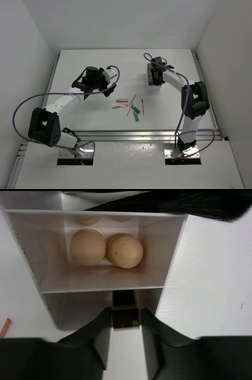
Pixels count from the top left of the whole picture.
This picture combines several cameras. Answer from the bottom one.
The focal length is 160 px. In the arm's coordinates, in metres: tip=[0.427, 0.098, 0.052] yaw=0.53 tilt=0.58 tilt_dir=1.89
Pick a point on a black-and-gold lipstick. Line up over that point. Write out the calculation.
Black-and-gold lipstick: pixel (125, 314)
Spot straight below the gripper: (125, 310)
Offset right in the image ≈ -0.002 m
Offset up in the image ≈ 0.004 m
Image right, in the arm's axes = (cos(yaw), sin(yaw)) = (cos(0.53), sin(0.53)) = (0.863, 0.506)
Image up, in the arm's axes = (-sin(yaw), cos(yaw)) = (-0.506, 0.863)
Move = offset right * image right + offset up * image up = -0.002 * (0.863, 0.506) + 0.004 * (-0.506, 0.863) = (-0.004, 0.002) m
Goal = tip + move = (0.427, 0.098) + (-0.004, 0.002) = (0.423, 0.100) m
Length of the move = sqrt((-0.004)^2 + 0.002^2) = 0.004 m
Lined up before moving (within 0.02 m)? 0.004 < 0.02, so yes
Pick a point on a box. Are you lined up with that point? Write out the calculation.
Box: pixel (159, 254)
Spot straight below the gripper: (125, 310)
Offset right in the image ≈ 0.026 m
Offset up in the image ≈ 0.053 m
Image right, in the arm's axes = (cos(yaw), sin(yaw)) = (cos(0.53), sin(0.53)) = (0.863, 0.506)
Image up, in the arm's axes = (-sin(yaw), cos(yaw)) = (-0.506, 0.863)
Move = offset right * image right + offset up * image up = 0.026 * (0.863, 0.506) + 0.053 * (-0.506, 0.863) = (-0.004, 0.059) m
Goal = tip + move = (0.427, 0.098) + (-0.004, 0.059) = (0.423, 0.157) m
Length of the move = sqrt((-0.004)^2 + 0.059^2) = 0.059 m
Lined up (within 0.02 m)? 0.059 >= 0.02, so no
